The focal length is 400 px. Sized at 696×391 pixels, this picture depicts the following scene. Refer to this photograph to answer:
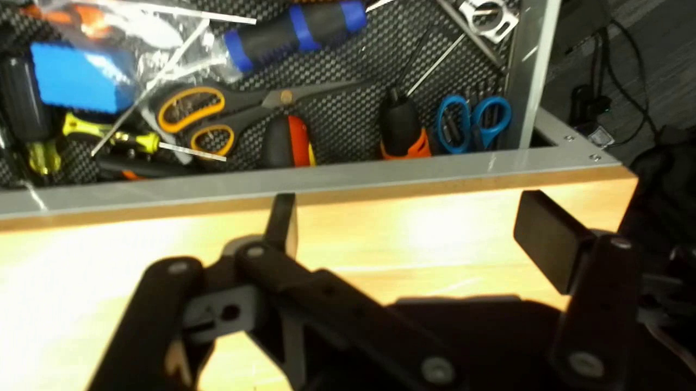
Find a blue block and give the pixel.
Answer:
[81,81]

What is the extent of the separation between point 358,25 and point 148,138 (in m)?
0.23

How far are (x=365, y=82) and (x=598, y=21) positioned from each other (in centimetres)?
119.8

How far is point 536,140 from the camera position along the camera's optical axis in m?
0.40

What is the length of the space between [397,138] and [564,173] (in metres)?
0.16

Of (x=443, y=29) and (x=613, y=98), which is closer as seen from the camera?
(x=443, y=29)

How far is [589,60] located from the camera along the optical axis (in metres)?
1.32

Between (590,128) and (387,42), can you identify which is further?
(590,128)

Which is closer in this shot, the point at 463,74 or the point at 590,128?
the point at 463,74

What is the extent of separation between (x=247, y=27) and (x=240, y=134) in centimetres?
11.3

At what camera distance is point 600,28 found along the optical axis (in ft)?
4.12

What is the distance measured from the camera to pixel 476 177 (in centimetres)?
31.5

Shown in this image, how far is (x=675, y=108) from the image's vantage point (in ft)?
4.82

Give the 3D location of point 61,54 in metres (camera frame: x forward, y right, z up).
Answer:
(0.338, -0.244, 0.121)

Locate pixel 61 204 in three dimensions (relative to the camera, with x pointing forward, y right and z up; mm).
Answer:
(307, -222, -6)

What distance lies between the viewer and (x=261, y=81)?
0.40 meters

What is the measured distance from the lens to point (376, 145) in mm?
453

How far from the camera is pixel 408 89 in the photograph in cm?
42.1
